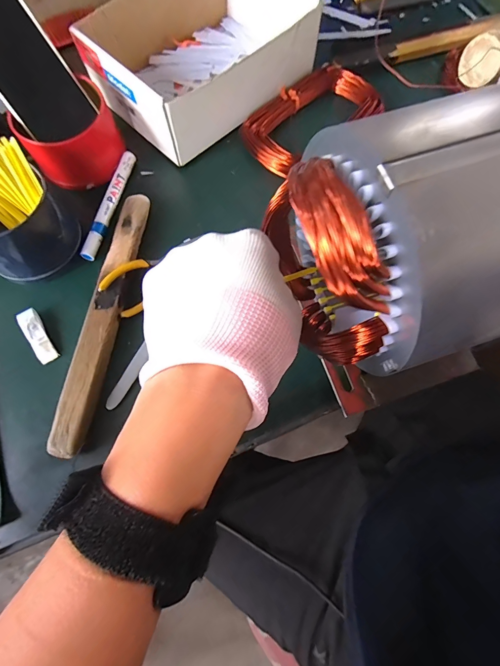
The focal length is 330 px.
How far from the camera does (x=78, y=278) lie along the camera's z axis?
14.55 inches

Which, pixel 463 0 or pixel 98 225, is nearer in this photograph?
pixel 98 225

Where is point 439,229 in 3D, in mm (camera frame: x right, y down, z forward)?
(86, -47, 150)

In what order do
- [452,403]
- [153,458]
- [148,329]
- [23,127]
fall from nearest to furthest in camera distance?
[153,458] < [148,329] < [23,127] < [452,403]

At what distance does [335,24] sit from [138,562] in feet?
2.248

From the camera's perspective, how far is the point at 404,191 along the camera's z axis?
14.6cm

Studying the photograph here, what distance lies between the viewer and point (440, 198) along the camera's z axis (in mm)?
150

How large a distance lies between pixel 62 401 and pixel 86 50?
1.277 feet

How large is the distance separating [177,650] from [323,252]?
1.232 metres

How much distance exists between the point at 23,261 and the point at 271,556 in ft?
1.392

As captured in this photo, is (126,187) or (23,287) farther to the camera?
(126,187)

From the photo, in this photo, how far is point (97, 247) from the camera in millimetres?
368

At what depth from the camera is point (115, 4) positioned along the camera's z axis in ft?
1.289

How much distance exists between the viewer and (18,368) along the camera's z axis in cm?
33.0

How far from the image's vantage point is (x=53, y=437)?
291mm

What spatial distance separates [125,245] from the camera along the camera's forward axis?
1.154 ft

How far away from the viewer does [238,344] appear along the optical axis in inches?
6.14

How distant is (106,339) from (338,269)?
0.243 meters

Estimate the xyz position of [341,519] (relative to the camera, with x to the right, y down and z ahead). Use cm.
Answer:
(11.7, 23.9, 42.3)

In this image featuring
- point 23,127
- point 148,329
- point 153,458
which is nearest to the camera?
point 153,458

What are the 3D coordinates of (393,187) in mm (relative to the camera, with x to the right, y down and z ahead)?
(64, -65, 147)

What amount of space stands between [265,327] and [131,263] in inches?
9.05
